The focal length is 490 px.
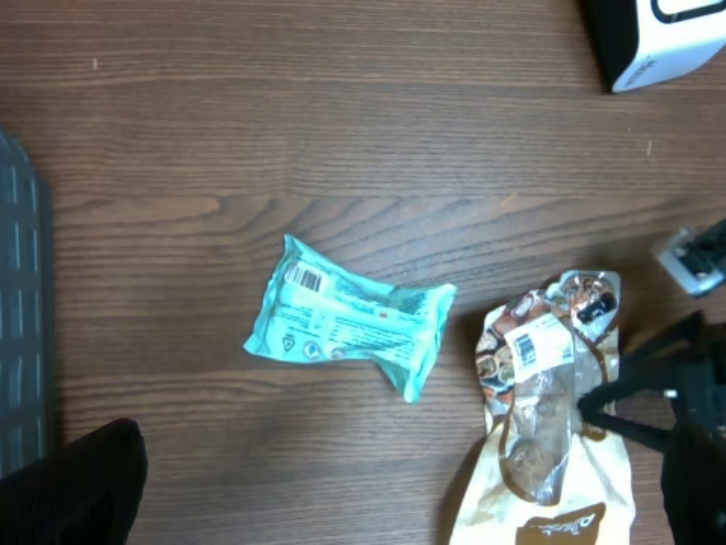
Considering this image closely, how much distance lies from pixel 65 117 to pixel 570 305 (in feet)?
1.251

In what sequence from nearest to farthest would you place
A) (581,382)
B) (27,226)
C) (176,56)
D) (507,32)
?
(27,226)
(581,382)
(176,56)
(507,32)

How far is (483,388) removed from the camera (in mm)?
365

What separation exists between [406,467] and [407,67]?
0.991 feet

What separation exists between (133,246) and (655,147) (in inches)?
16.36

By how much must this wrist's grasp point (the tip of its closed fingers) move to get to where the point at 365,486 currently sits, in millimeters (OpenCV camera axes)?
(-4, 120, 258)

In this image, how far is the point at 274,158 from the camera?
0.365 meters

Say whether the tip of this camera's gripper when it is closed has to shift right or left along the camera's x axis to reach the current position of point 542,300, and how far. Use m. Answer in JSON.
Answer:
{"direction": "right", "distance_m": 0.122}

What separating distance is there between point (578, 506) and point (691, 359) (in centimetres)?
16.1

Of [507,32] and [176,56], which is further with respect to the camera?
[507,32]

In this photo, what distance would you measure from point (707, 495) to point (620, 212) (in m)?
0.361

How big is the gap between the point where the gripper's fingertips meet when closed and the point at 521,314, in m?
0.262

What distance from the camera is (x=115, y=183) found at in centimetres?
35.5

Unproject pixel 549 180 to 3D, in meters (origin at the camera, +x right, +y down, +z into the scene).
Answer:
(0.150, -0.073, 0.383)

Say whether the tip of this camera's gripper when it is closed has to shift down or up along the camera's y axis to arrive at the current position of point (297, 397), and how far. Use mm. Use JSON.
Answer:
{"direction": "down", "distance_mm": 55}

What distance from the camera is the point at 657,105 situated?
0.397 meters

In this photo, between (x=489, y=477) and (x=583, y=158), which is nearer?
(x=489, y=477)

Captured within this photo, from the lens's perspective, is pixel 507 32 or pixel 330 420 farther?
pixel 507 32

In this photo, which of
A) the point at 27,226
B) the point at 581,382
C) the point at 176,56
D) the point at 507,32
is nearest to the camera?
the point at 27,226

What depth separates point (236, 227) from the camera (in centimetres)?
35.9

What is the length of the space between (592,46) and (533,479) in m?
0.349

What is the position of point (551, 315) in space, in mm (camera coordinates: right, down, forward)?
(132, 30, 335)

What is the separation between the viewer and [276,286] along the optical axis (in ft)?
1.130

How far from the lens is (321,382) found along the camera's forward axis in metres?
0.356

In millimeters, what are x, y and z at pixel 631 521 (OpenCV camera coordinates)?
(207, 192, 361)

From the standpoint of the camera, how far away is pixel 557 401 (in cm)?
33.7

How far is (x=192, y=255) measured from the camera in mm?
355
